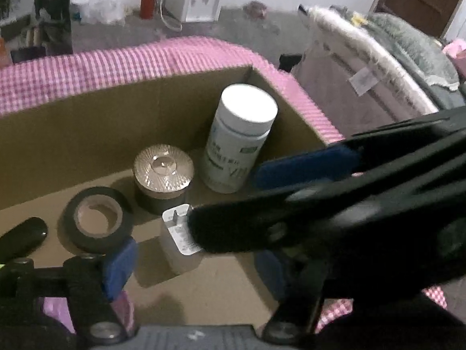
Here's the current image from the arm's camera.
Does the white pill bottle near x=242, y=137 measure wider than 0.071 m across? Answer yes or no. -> No
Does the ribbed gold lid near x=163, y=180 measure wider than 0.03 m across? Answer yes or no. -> Yes
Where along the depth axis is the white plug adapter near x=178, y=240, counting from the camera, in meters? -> 0.238 m
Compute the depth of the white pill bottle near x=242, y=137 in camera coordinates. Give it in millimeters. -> 267 mm
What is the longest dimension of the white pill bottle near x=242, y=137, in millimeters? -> 119 mm
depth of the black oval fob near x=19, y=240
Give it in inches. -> 9.6 in
